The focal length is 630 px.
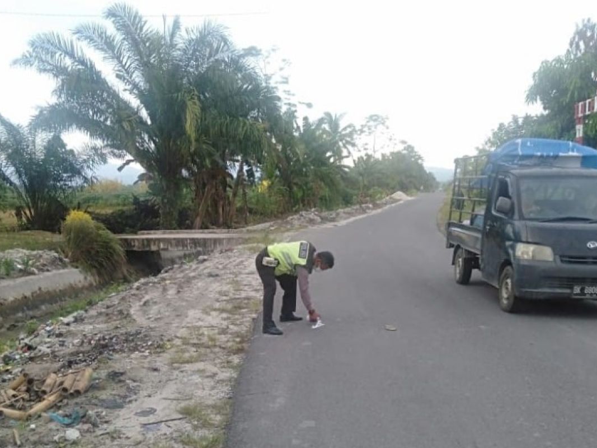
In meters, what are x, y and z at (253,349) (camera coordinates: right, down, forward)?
(-0.50, 1.39, 6.96)

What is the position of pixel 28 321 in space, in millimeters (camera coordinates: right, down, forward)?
(-6205, 2228, 14405)

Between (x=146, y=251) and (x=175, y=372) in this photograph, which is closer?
(x=175, y=372)

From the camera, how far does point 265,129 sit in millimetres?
26401

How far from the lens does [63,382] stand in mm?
5535

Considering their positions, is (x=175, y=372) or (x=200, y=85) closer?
(x=175, y=372)

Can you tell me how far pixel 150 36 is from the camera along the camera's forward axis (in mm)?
24695

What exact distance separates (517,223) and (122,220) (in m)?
25.8

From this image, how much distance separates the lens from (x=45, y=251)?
18564mm

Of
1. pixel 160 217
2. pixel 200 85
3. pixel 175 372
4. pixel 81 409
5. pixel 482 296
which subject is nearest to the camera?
pixel 81 409

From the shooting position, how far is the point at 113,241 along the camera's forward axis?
20788 millimetres

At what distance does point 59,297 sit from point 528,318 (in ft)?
41.8

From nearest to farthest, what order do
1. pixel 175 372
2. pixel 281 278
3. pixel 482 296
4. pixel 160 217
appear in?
1. pixel 175 372
2. pixel 281 278
3. pixel 482 296
4. pixel 160 217

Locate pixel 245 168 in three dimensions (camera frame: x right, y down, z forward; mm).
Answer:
(-2581, -2731, 30818)

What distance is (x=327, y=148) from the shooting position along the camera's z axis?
37913 mm

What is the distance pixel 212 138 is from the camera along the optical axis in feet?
84.0

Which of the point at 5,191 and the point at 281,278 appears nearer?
the point at 281,278

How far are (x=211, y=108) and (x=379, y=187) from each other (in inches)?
1828

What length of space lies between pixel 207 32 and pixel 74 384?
21.6 meters

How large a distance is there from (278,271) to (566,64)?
46.6 ft

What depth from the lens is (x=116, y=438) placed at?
177 inches

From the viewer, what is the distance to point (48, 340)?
8362 mm

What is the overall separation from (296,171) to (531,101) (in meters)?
19.6
